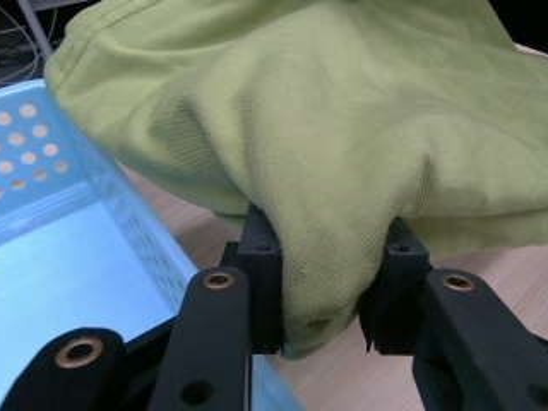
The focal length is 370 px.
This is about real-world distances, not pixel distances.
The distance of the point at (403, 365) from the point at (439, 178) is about 140 mm.
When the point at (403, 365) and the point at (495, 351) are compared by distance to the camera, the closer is the point at (495, 351).
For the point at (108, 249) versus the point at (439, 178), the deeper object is the point at (108, 249).
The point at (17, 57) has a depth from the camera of 1832 mm.
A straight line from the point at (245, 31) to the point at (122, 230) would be 154 mm long.
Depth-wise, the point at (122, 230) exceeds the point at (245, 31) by 65 mm.
